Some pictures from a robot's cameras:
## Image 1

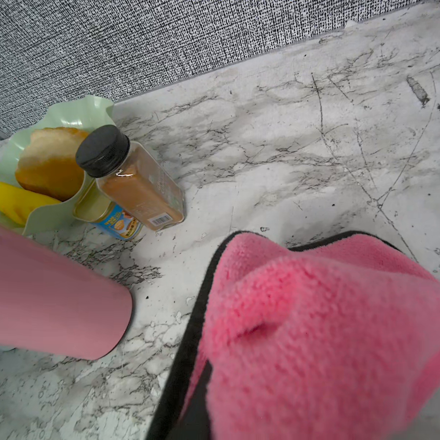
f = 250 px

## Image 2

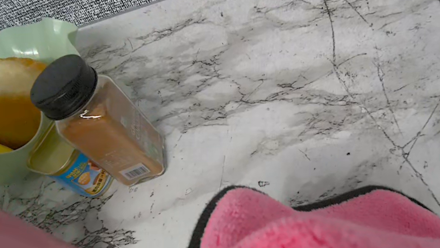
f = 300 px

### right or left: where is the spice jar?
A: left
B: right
A: left

